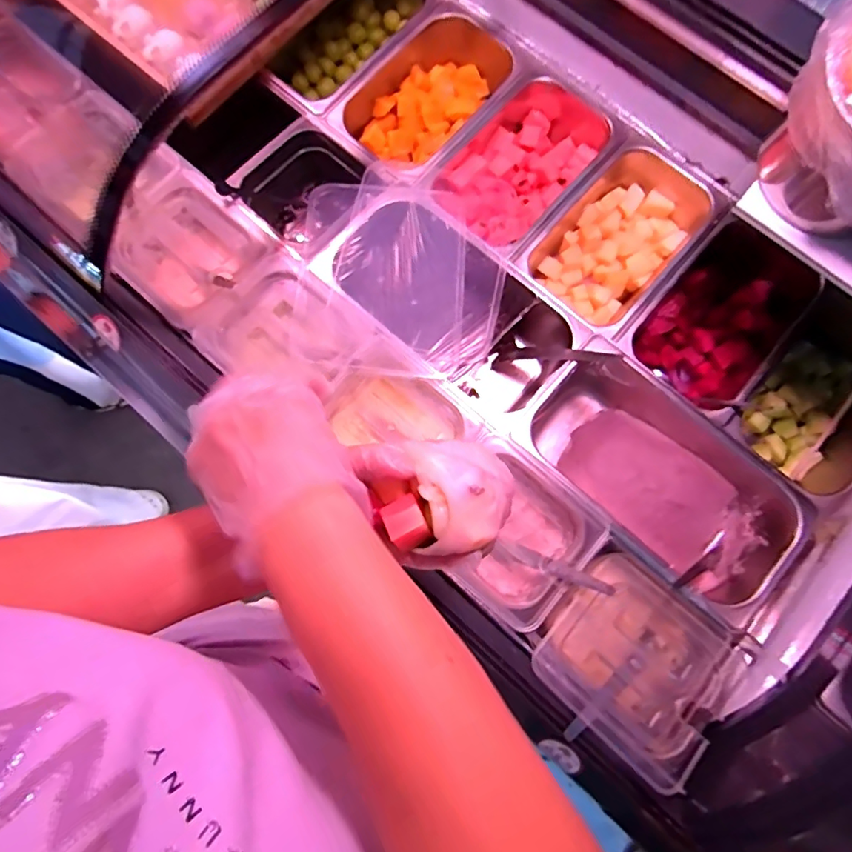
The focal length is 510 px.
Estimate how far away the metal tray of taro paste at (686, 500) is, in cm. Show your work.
Edges: (558, 385), (786, 570)
Real size ~ 36.3 cm
Size in the image = sqrt((786 - 558)**2 + (570 - 385)**2) = 294 px
Distance = focal length * real size / size in the image = 510 * 36.3 / 294 = 63.0 cm
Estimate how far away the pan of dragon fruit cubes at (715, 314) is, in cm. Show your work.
Edges: (783, 247), (672, 387)
Real size ~ 23.0 cm
Size in the image = sqrt((783 - 672)**2 + (387 - 247)**2) = 179 px
Distance = focal length * real size / size in the image = 510 * 23.0 / 179 = 65.5 cm
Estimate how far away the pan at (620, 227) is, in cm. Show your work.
Edges: (680, 170), (562, 303)
Real size ~ 23.6 cm
Size in the image = sqrt((680 - 562)**2 + (303 - 170)**2) = 178 px
Distance = focal length * real size / size in the image = 510 * 23.6 / 178 = 67.6 cm
